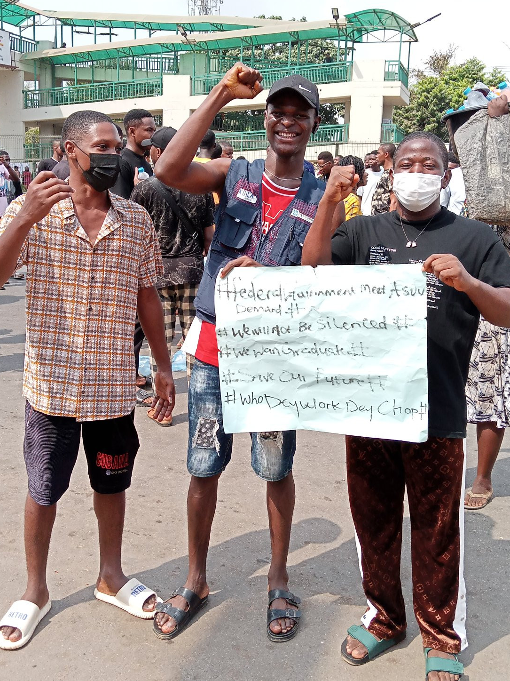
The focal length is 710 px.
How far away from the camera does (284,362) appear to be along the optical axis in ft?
8.44

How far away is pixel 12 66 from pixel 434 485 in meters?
36.0

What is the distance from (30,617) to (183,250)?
122 inches

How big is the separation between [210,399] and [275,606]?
36.0 inches

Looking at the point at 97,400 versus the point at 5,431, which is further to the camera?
the point at 5,431

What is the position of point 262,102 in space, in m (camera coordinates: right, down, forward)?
(0.33, -10.29, 30.41)

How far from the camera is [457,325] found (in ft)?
8.29

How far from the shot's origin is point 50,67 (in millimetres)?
35541

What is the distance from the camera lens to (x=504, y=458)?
16.1 ft

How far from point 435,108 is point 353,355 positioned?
35.8 m

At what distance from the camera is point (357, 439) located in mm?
2729

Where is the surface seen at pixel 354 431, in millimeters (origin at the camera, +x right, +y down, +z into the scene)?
(348, 318, 2511)

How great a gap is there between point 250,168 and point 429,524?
1.51m

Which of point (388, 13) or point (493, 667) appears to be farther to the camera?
point (388, 13)

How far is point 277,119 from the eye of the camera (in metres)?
2.63

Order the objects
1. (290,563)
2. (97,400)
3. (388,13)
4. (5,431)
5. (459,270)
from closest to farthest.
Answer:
(459,270) → (97,400) → (290,563) → (5,431) → (388,13)

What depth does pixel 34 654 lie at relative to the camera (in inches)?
108

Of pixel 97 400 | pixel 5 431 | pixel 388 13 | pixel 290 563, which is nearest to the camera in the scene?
pixel 97 400

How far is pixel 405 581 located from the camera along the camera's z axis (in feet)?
11.0

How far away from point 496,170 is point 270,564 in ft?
7.90

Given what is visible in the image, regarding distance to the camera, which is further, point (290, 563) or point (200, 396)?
point (290, 563)

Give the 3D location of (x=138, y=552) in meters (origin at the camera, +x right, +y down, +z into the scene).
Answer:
(-0.57, 1.04, 3.52)

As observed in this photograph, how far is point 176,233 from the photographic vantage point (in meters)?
5.35
